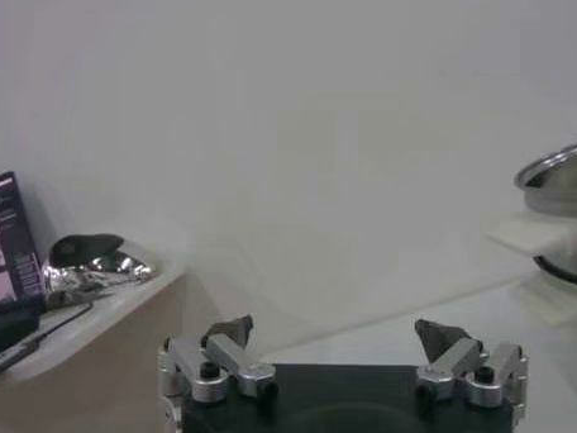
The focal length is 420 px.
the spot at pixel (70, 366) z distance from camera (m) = 0.847
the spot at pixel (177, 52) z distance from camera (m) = 0.710
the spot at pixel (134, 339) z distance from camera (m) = 0.812
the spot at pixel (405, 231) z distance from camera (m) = 0.686
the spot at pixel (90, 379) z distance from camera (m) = 0.844
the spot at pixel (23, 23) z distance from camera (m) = 0.755
